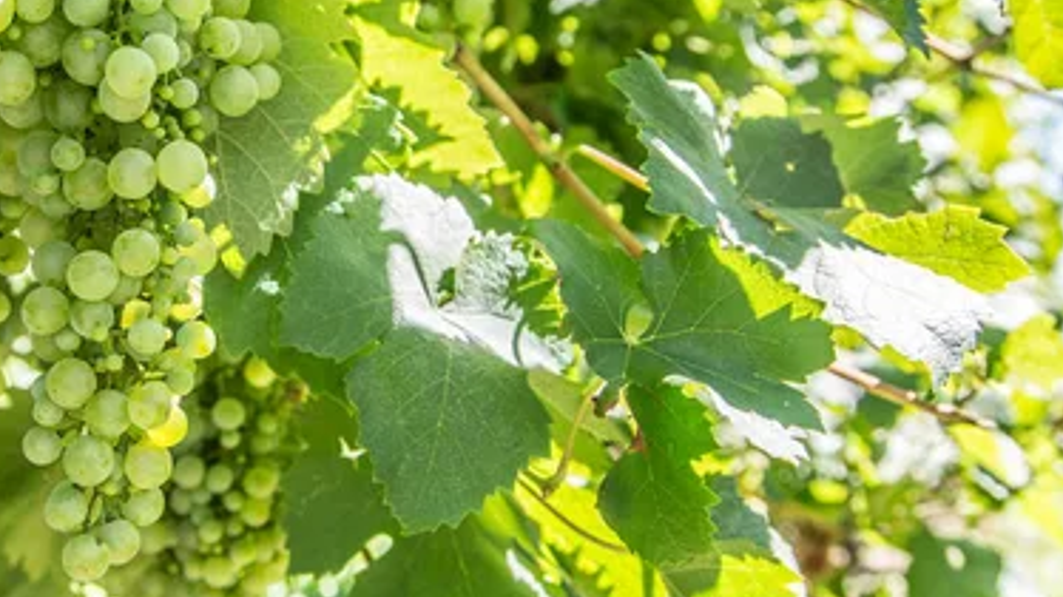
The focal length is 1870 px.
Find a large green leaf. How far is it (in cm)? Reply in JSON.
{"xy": [305, 81], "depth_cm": 53.1}
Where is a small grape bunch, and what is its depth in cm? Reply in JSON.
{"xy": [220, 550], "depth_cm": 67.7}
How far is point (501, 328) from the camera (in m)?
0.569
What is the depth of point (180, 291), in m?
0.504
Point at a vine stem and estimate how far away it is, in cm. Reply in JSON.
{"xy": [638, 251], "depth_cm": 63.2}
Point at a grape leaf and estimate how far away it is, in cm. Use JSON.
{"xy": [794, 231], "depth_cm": 61.0}
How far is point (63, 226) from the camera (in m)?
0.517
